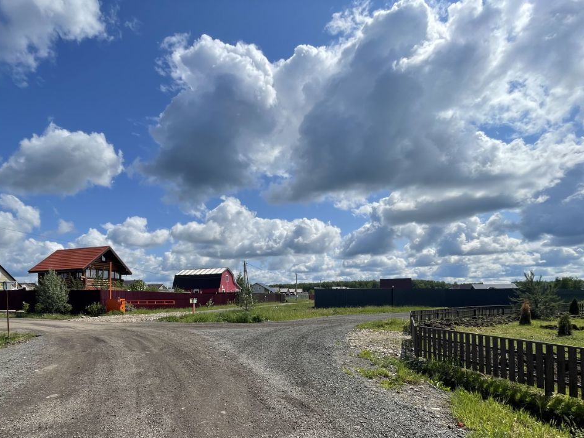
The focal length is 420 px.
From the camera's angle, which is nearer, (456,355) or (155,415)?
(155,415)

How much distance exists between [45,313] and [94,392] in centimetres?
2935

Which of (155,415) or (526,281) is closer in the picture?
(155,415)

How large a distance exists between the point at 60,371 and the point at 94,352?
2757 mm

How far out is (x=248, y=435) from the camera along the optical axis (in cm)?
557

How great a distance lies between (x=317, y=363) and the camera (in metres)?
10.9

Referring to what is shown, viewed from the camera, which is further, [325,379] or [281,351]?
[281,351]

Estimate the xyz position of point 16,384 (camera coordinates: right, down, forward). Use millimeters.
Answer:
(-5578, 3358, 8149)

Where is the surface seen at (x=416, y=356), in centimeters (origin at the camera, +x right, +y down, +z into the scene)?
(341, 383, 1205)

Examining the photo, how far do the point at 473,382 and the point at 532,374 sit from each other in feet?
3.57

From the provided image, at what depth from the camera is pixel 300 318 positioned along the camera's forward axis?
2885cm

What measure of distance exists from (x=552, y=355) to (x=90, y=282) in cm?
4039

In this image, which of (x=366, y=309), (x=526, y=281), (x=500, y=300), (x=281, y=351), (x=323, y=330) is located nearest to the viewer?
(x=281, y=351)

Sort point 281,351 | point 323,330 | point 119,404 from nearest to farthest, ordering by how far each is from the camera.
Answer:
point 119,404 → point 281,351 → point 323,330

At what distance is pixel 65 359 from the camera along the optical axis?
11011 mm

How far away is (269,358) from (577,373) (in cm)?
676

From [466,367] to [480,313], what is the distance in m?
24.8

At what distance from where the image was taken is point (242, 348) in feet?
43.9

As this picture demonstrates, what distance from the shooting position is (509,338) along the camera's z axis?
8894 millimetres

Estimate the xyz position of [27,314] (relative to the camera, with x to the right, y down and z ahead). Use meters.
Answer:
(-21.12, 7.64, 32.23)

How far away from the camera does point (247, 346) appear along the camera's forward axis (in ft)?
45.4

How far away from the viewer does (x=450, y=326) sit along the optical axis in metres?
21.6

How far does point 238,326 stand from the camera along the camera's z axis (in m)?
22.3
